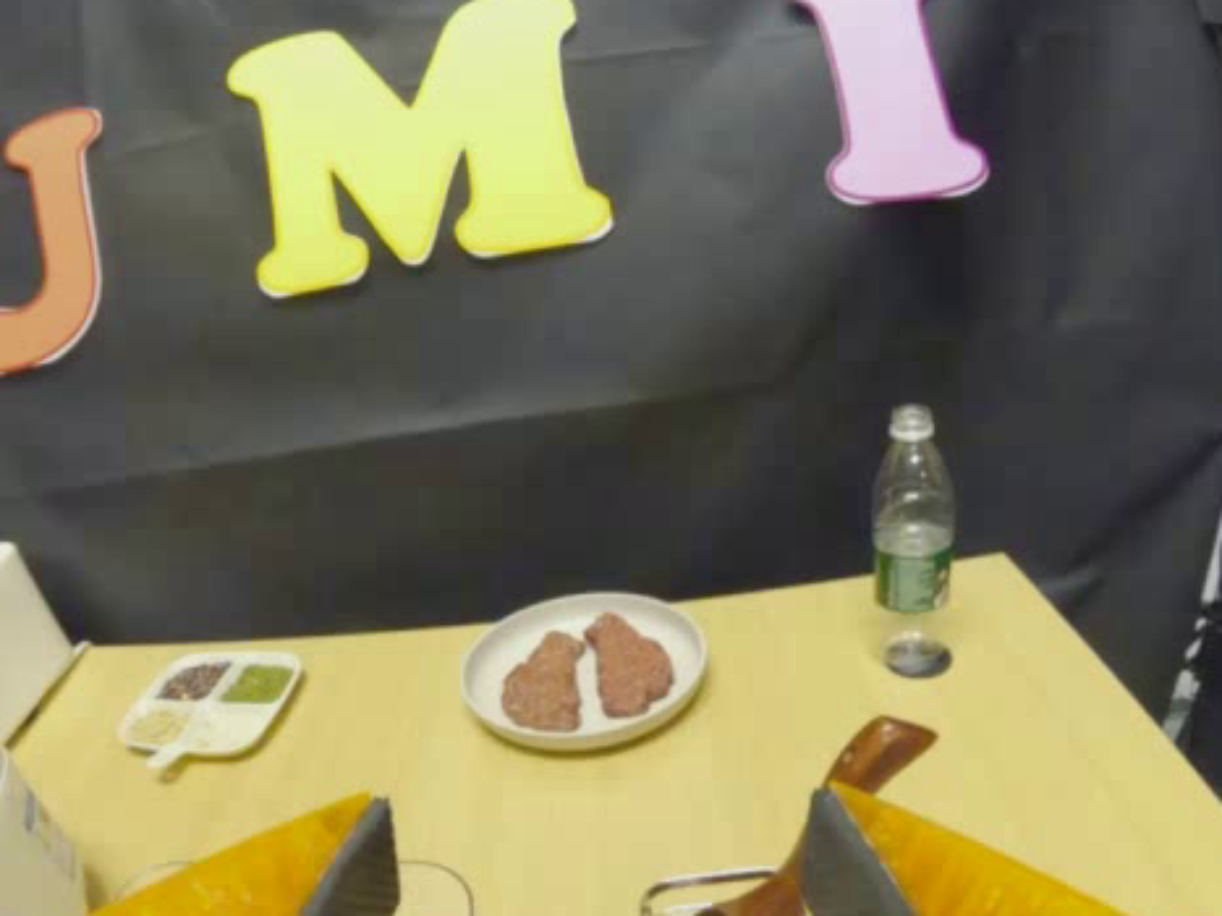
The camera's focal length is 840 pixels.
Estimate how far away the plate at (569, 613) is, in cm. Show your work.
Physical span ≈ 19.8 cm
Edges: (461, 680), (704, 664)
Apparent span = sqrt((704 - 461)^2 + (680 - 664)^2) = 244 px
Distance = focal length * physical span / apparent span = 840 * 19.8 / 244 = 68.2 cm
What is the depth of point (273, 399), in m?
0.810
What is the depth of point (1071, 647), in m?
0.587
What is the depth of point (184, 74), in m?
0.709
